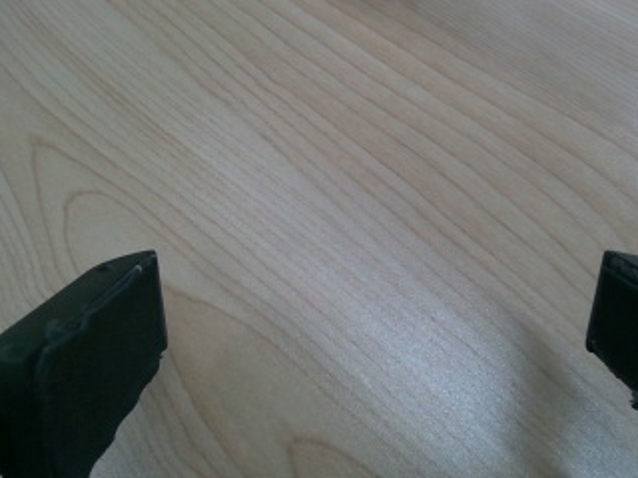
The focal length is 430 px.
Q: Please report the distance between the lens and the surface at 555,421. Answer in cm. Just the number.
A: 9.9
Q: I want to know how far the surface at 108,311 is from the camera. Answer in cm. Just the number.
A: 7.1
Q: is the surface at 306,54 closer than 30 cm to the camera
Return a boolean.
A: true
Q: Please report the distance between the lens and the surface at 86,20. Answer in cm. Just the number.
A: 18.0
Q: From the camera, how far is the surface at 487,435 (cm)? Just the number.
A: 9.9
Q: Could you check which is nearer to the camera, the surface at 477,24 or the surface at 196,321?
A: surface at 196,321
